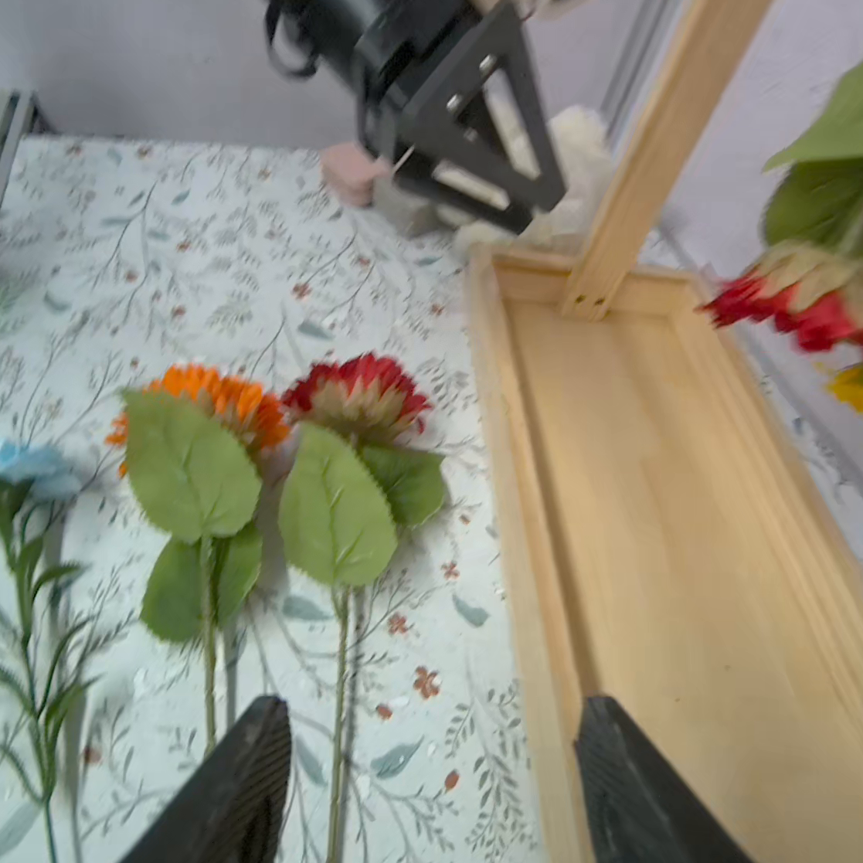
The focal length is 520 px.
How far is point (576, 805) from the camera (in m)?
0.284
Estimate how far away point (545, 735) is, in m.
0.295
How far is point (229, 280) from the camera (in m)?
0.471
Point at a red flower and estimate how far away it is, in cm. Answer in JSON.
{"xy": [364, 399], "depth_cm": 34.9}
